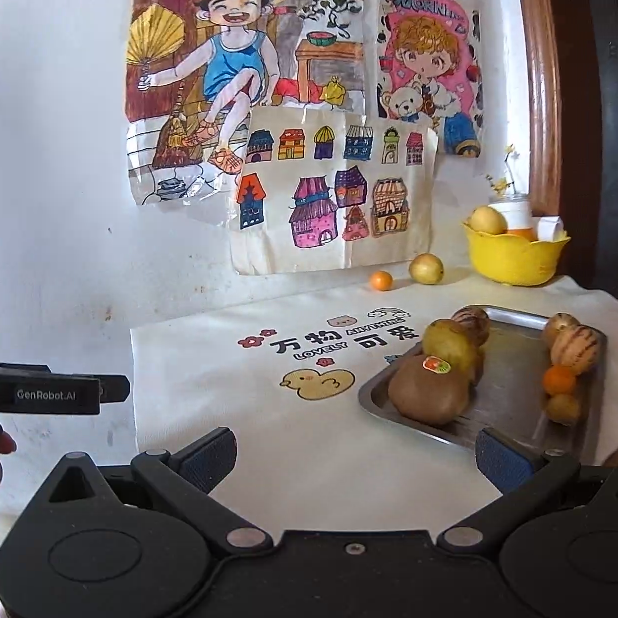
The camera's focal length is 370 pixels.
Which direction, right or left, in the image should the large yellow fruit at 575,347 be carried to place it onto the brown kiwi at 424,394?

Left

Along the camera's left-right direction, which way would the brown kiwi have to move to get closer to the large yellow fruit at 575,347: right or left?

Right

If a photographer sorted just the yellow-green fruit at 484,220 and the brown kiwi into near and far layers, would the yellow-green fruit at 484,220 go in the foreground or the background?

The background

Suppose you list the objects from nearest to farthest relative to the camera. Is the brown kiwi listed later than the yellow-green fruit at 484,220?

No

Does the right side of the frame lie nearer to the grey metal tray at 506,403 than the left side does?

Yes

